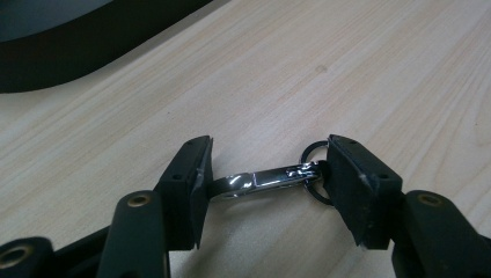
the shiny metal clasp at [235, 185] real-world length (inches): 1.6
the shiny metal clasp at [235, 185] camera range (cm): 8.2
